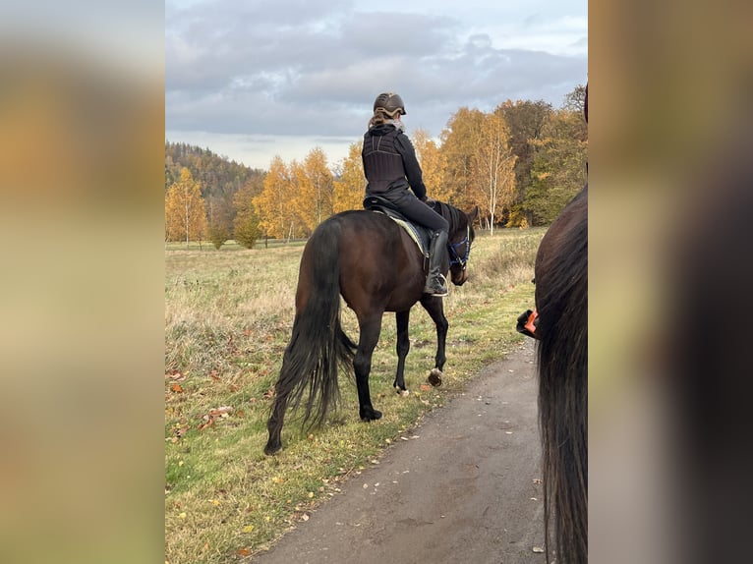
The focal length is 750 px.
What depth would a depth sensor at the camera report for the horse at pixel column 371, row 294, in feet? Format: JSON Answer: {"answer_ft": 16.5}
